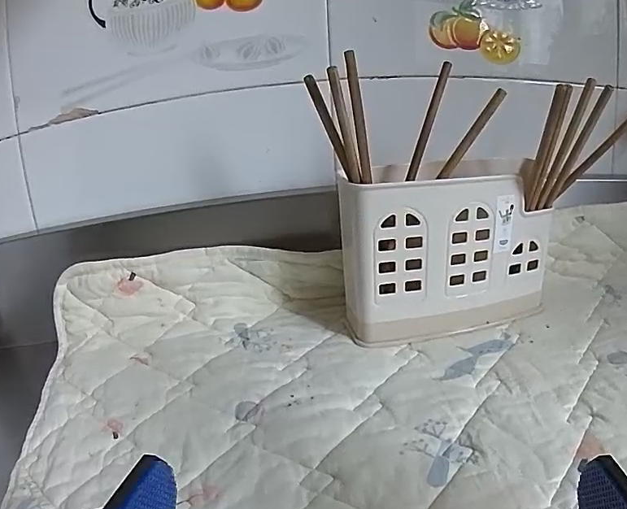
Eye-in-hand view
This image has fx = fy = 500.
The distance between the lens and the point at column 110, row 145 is 475 millimeters.
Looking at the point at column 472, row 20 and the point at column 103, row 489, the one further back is the point at column 472, row 20.
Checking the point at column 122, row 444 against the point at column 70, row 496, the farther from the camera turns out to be the point at column 122, row 444.
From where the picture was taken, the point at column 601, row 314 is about 438 millimeters away.
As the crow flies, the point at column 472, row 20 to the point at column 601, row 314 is 327 millimeters.
